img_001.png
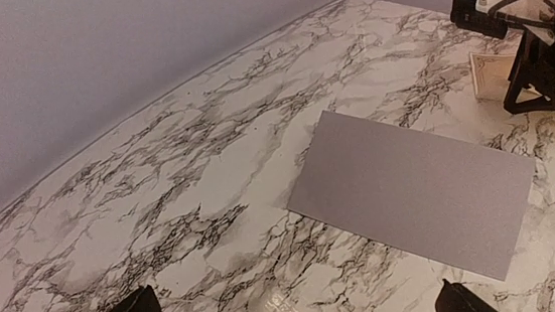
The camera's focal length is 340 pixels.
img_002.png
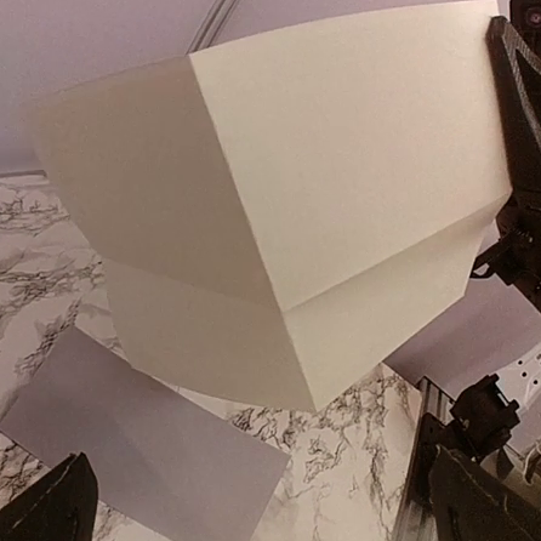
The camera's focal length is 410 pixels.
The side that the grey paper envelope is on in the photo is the left.
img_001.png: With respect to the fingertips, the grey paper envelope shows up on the right side of the frame.
